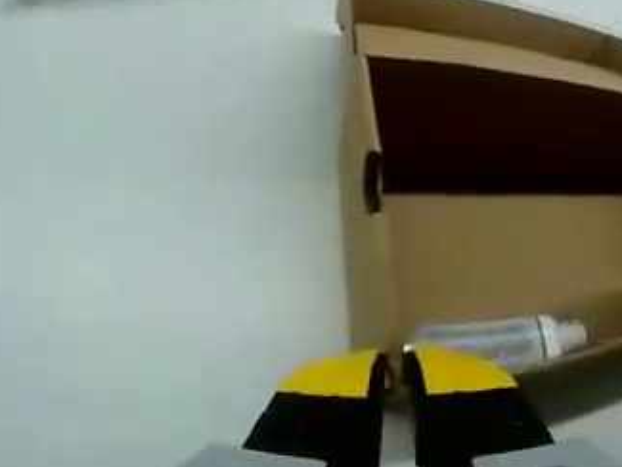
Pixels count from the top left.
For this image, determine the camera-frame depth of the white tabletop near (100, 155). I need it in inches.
10.1 in
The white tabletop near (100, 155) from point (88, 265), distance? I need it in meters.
0.082 m
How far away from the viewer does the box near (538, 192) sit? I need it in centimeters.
25.8 cm
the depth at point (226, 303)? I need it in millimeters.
218 mm
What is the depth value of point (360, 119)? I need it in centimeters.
16.9 cm
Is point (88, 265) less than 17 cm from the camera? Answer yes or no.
no
